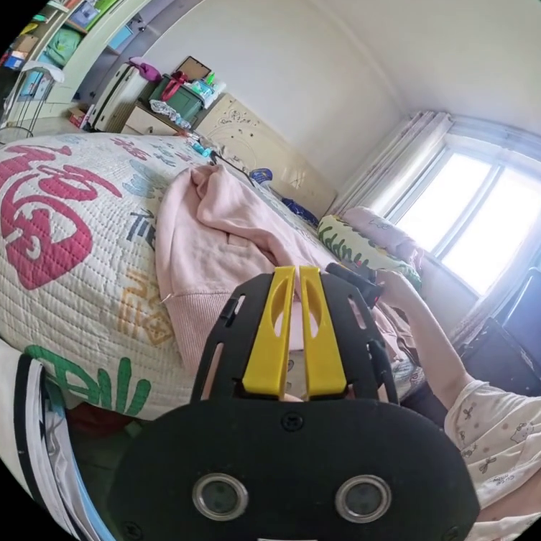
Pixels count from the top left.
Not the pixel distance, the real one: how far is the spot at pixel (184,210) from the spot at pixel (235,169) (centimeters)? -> roughly 181.4 cm
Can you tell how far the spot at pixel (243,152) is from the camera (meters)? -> roughly 2.313 m
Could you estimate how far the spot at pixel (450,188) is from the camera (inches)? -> roughly 68.9 in
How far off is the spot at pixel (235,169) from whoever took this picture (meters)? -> roughly 1.921 m
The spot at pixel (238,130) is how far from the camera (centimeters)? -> roughly 215.4 cm
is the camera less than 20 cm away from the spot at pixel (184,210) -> nope
